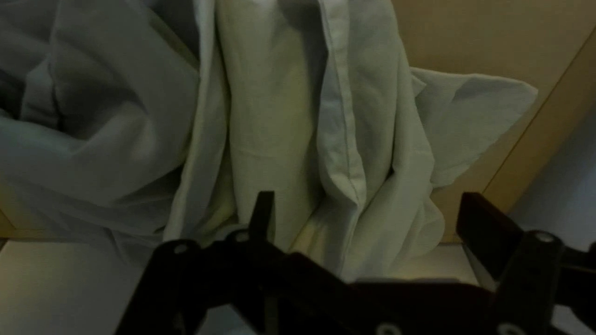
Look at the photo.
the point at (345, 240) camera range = 22 cm
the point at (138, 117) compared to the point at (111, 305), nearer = the point at (138, 117)
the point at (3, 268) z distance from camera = 40 cm
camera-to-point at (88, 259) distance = 41 cm
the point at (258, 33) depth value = 16 cm
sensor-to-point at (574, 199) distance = 35 cm
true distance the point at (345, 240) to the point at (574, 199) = 29 cm
